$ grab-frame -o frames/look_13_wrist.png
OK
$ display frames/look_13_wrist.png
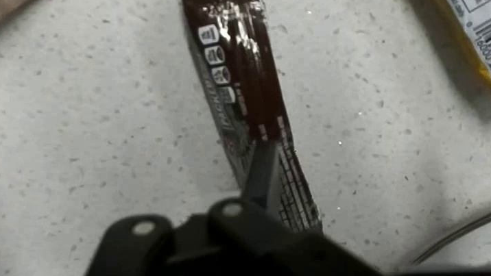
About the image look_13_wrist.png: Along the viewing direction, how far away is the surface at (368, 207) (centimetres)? 25.0
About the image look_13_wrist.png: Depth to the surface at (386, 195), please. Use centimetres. 24.6
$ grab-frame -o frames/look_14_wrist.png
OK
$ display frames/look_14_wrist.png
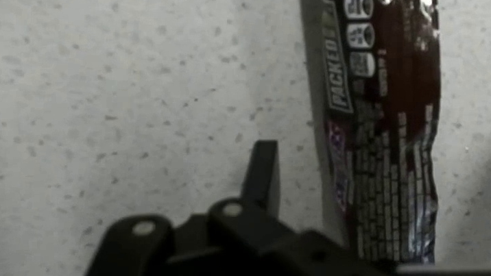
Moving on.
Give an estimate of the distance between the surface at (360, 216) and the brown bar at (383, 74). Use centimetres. 5.2
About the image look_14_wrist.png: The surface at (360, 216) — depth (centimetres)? 16.6
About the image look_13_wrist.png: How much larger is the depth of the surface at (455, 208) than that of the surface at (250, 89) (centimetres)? 3.7
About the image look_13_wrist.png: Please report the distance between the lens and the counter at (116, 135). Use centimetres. 25.7
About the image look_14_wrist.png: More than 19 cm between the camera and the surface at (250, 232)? nope
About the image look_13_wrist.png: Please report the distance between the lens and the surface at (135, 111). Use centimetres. 25.1
